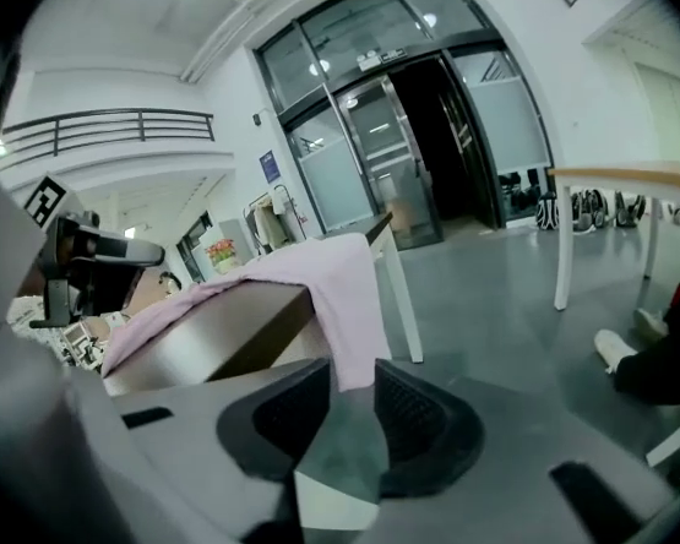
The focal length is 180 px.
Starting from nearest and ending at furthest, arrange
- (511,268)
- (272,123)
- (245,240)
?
(511,268)
(272,123)
(245,240)

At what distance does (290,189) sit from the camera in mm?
2599

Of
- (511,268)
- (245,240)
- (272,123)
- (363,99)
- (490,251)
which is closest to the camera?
(511,268)

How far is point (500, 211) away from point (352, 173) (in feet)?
6.878

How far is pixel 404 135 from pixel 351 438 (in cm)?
292.2

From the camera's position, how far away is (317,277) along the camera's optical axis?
0.619 feet

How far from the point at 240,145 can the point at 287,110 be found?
0.974 metres

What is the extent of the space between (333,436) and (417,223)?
2.503m

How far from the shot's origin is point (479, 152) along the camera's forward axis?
1681 millimetres

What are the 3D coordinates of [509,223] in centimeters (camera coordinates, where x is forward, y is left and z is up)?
(185.7, -221.8, 64.1)

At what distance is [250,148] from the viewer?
8.355 feet

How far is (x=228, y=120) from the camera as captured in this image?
245.8cm

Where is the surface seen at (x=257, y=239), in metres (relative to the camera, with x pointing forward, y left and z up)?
(2.696, 1.261, 0.497)

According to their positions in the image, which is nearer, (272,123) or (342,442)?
(342,442)

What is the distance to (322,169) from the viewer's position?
8.634 ft

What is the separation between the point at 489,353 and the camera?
0.736 meters

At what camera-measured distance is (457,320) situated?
104.6 centimetres

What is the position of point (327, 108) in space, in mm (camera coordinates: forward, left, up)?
(2199, 204, 2412)

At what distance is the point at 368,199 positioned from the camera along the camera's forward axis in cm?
247.2

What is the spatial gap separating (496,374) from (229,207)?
168.31 inches

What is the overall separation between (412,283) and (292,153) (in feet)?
8.697

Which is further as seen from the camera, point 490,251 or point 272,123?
point 272,123

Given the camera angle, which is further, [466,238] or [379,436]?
[466,238]
